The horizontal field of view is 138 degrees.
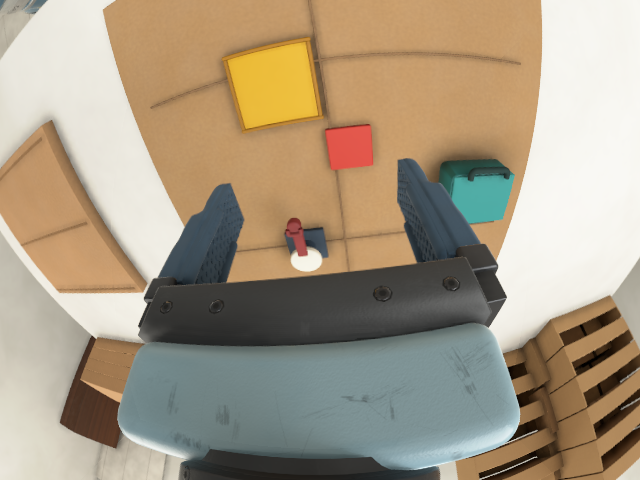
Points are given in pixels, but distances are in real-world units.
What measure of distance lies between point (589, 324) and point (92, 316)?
1.945 metres

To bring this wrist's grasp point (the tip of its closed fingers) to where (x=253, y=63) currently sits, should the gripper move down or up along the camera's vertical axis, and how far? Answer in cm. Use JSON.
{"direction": "up", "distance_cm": 16.3}

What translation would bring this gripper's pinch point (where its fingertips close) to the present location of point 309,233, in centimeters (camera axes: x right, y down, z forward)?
(-1.3, 1.9, 24.4)

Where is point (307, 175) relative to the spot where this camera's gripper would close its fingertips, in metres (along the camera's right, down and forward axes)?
(-0.014, -0.056, 0.192)

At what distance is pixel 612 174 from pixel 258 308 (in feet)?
2.288

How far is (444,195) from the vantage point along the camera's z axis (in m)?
0.104

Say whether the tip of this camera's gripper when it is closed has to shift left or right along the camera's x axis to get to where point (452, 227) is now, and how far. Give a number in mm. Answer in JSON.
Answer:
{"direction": "right", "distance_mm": 51}

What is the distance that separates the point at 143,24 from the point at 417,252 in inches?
14.77

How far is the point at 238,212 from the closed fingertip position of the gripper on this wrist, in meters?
0.048

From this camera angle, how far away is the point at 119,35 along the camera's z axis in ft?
0.635

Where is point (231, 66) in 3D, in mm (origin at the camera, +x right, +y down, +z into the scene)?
(-98, -192, 239)

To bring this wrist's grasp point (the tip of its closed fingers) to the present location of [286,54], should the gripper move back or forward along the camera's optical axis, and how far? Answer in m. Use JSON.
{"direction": "forward", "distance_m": 0.084}

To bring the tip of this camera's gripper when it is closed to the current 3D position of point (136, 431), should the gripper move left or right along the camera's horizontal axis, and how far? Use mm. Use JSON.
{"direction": "left", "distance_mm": 40}

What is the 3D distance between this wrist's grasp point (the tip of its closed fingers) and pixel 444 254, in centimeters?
8.8

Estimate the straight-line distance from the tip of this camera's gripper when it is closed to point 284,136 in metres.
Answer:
0.188

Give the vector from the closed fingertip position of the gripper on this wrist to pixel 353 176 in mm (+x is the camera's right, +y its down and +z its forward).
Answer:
(47, -55, 193)

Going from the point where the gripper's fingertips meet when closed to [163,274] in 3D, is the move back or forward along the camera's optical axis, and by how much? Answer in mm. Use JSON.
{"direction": "back", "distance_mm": 58}

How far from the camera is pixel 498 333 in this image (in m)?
0.682

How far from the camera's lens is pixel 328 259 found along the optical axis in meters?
0.445

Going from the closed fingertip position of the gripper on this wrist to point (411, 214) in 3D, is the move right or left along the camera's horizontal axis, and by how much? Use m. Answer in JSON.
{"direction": "right", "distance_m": 0.047}
